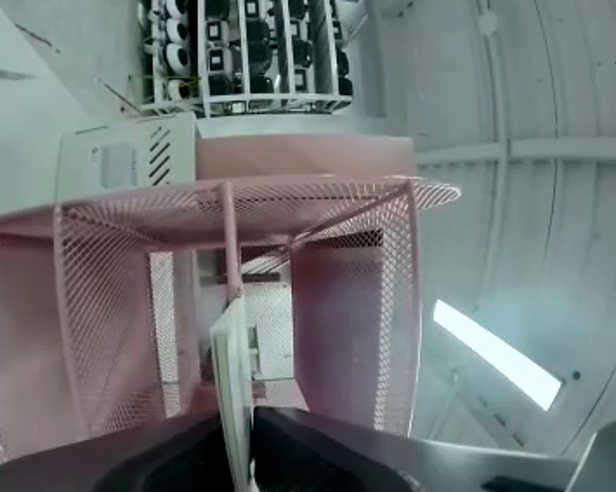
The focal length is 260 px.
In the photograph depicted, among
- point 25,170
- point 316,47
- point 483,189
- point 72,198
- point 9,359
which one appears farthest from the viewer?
point 316,47

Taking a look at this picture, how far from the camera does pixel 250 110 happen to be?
267.5 centimetres

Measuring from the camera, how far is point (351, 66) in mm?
3065

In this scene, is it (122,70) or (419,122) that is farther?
(419,122)

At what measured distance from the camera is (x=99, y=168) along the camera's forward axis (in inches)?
6.75

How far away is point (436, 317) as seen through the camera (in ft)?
7.09

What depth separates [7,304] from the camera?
3.97 inches

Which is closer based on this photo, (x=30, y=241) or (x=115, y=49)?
(x=30, y=241)

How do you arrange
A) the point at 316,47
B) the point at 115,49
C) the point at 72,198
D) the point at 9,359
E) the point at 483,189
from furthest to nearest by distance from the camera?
the point at 316,47, the point at 483,189, the point at 115,49, the point at 72,198, the point at 9,359

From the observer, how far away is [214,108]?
2.46m

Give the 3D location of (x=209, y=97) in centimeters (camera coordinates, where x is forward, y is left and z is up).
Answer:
(214.0, 83.2, 138.0)

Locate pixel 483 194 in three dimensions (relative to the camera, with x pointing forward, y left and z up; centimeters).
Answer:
(219.6, -153.1, 46.3)

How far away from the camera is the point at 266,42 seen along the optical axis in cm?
236.2

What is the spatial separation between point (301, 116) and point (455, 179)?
1714 mm

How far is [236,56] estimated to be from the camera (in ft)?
7.76

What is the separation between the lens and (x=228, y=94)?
2397 millimetres

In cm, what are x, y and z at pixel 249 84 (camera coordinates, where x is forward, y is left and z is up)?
(230.4, 49.5, 156.9)

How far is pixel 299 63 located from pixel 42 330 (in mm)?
3076

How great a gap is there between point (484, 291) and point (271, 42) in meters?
3.29

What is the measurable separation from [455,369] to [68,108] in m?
2.63

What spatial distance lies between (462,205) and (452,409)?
2.00 m

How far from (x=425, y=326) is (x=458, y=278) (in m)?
0.76

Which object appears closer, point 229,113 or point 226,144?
point 226,144
